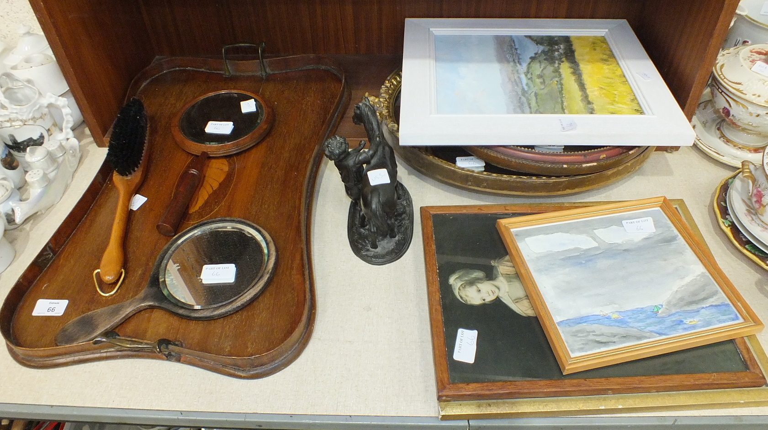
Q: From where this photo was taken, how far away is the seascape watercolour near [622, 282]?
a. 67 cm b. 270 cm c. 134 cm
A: a. 67 cm
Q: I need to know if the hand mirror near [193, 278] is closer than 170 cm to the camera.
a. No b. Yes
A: b. Yes
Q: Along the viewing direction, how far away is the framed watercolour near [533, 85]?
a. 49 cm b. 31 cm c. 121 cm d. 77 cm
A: d. 77 cm
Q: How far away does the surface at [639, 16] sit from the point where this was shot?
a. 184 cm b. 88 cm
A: b. 88 cm
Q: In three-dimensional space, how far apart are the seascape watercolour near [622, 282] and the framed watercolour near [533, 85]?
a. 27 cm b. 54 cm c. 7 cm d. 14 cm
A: a. 27 cm
